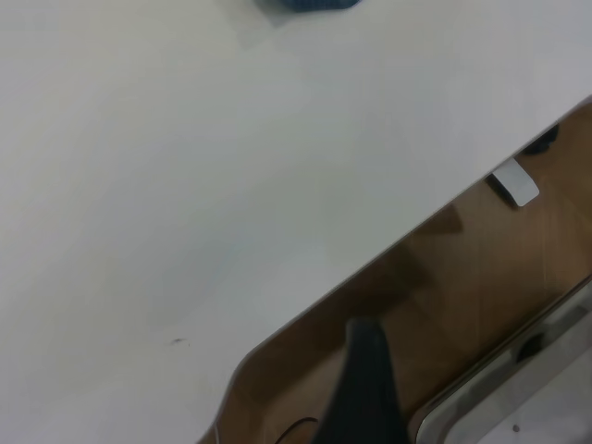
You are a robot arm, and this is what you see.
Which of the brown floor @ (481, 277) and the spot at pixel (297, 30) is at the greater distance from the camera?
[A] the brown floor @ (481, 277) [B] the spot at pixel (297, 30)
[A] the brown floor @ (481, 277)
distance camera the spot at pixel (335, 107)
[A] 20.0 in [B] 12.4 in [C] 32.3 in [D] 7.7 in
[B] 12.4 in
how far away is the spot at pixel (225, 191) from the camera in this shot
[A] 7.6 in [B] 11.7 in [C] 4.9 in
[B] 11.7 in
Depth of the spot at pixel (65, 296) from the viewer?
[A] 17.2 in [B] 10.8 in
[B] 10.8 in
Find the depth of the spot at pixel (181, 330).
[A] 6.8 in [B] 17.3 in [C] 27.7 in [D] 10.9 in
[D] 10.9 in
